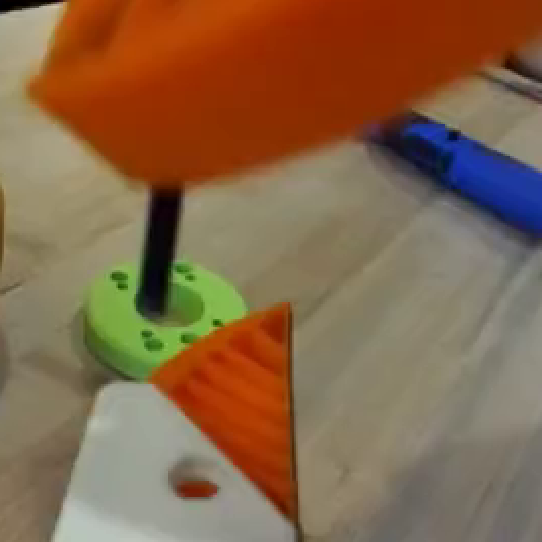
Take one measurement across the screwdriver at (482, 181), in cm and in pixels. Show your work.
True span: about 4.4 cm
Edge pixels: (471, 200), (499, 152)
Span in pixels = sqrt((499 - 471)^2 + (200 - 152)^2) = 56 px
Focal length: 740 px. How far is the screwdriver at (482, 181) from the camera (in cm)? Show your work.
Depth = focal length * true span / span in pixels = 740 * 4.4 / 56 = 58.1 cm
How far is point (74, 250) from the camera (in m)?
0.452
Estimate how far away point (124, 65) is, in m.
0.075
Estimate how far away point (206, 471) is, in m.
0.112
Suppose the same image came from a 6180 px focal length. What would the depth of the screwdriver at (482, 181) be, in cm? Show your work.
Depth = focal length * true span / span in pixels = 6180 * 4.4 / 56 = 485.6 cm
